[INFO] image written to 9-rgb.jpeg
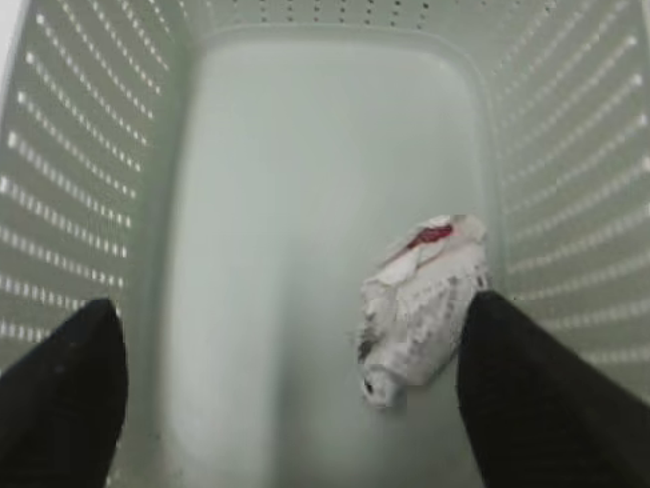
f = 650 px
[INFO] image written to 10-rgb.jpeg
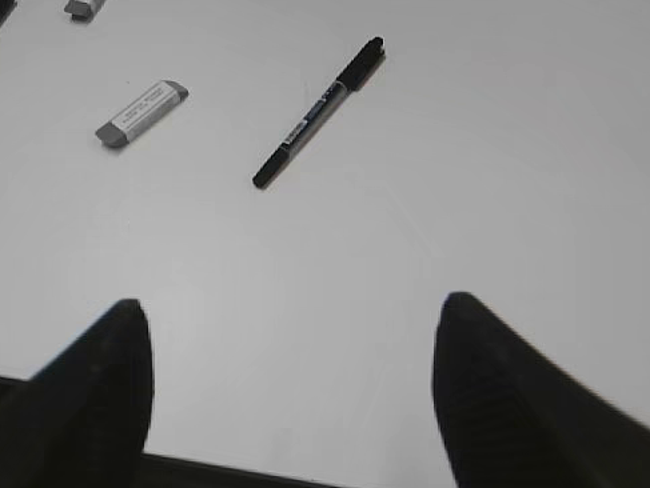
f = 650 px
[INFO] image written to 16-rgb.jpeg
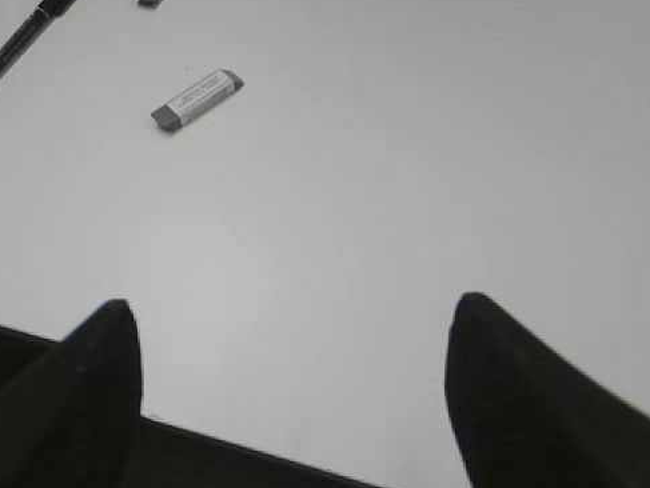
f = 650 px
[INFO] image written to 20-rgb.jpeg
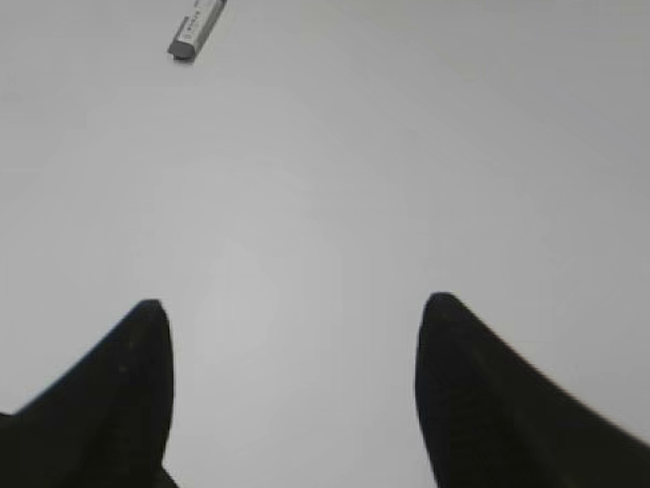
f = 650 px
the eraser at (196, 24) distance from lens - 44 cm
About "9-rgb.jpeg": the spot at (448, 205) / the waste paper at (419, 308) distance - 4 cm
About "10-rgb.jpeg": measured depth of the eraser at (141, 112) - 40 cm
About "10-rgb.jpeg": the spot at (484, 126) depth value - 41 cm
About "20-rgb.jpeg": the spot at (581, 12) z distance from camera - 43 cm
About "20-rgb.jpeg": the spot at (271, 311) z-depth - 37 cm
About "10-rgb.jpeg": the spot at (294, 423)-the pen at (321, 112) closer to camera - The spot at (294, 423)
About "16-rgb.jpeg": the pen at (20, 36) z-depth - 44 cm
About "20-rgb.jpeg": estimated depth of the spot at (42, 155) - 42 cm
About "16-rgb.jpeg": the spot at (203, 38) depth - 45 cm
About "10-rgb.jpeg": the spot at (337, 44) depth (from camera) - 44 cm
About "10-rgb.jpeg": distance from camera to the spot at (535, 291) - 36 cm
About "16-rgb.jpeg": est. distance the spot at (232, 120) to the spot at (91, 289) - 14 cm
